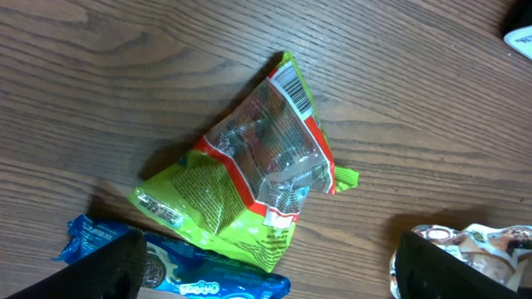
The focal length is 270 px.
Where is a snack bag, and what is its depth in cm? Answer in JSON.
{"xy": [226, 196], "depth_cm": 20.3}
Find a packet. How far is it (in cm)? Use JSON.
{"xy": [189, 271], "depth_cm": 22.5}
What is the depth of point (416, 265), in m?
0.076
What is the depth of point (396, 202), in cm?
27.4
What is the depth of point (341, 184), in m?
0.219
